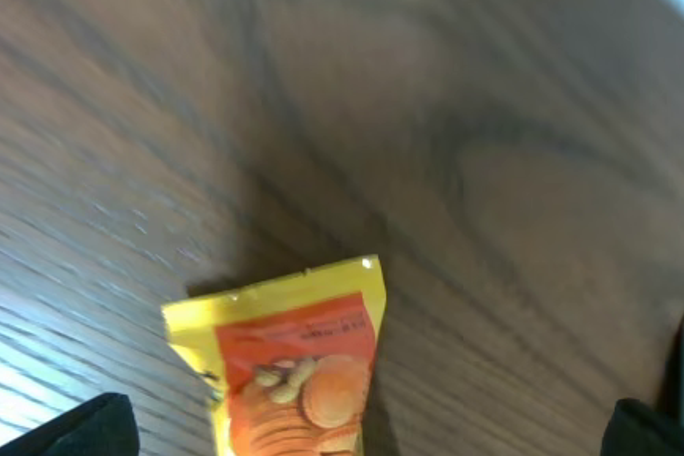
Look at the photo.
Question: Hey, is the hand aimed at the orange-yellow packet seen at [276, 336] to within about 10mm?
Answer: no

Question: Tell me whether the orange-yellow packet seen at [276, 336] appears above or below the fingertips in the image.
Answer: The orange-yellow packet seen at [276, 336] appears above the fingertips in the image.

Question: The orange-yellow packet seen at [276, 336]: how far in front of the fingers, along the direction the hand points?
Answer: The orange-yellow packet seen at [276, 336] is 0.053m ahead.

